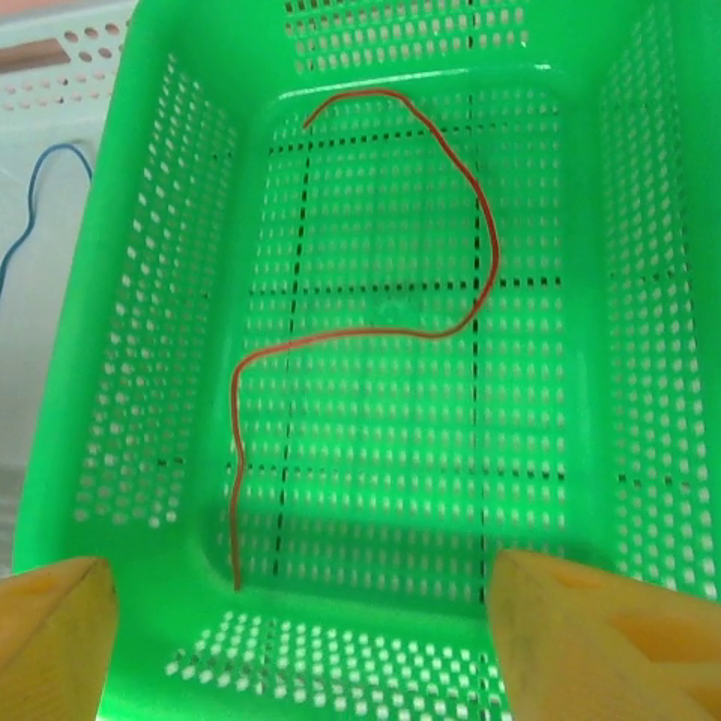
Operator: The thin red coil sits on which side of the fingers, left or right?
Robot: right
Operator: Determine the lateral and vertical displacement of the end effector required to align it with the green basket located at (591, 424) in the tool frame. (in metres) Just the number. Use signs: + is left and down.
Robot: (-0.136, 0.071)
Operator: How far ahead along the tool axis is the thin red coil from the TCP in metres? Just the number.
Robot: 0.211
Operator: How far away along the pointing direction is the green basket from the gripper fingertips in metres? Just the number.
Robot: 0.162
